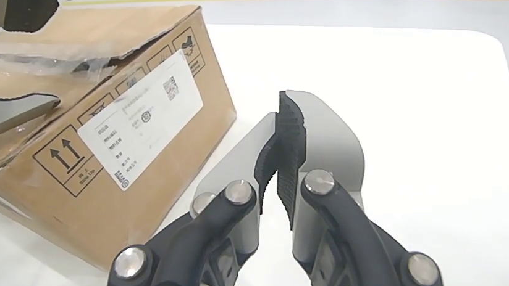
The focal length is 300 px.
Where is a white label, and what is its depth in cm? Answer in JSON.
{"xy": [133, 129], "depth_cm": 26.7}
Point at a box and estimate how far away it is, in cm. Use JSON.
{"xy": [64, 174], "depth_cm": 21.5}
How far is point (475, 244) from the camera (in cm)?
25.1
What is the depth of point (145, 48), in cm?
27.0
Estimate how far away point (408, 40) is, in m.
0.504
